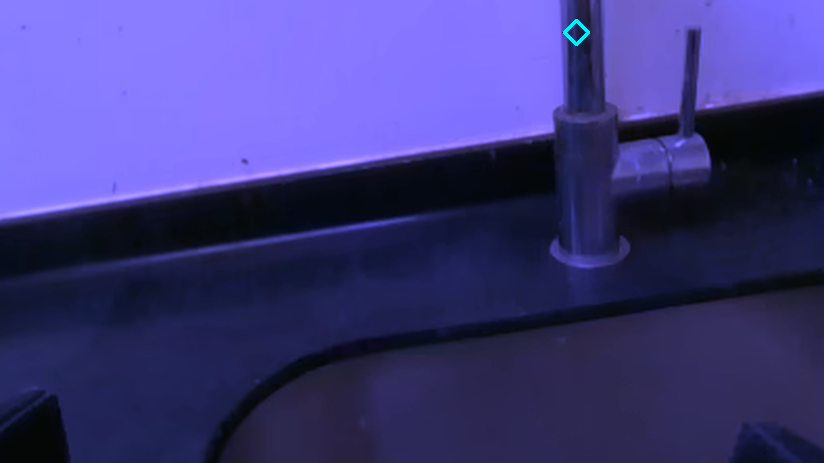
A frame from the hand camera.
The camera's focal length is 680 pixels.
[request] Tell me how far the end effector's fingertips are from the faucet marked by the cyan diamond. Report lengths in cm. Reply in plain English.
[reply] The faucet marked by the cyan diamond sits 28.9 cm from the gripper's fingertips.
